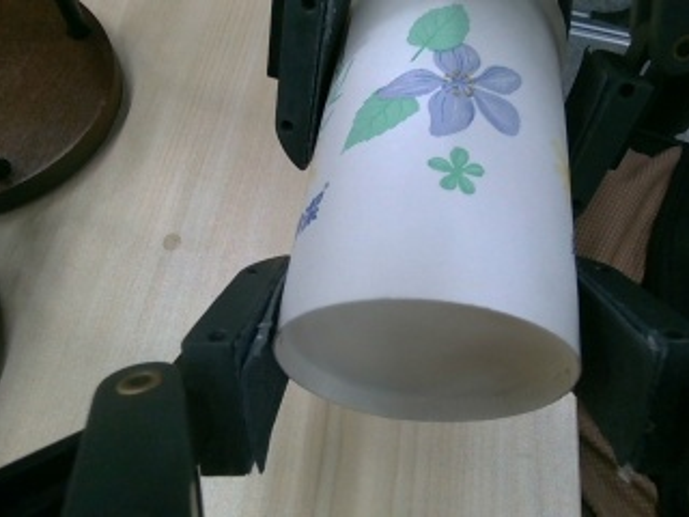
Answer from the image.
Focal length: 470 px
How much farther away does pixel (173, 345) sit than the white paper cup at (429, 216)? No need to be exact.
~10 centimeters
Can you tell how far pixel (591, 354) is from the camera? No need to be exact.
~7 centimeters
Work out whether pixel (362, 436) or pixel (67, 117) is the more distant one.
Pixel (67, 117)
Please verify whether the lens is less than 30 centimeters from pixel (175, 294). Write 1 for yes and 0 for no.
1
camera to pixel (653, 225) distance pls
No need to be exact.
~27 centimeters
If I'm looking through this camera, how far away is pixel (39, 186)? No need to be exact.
~17 centimeters
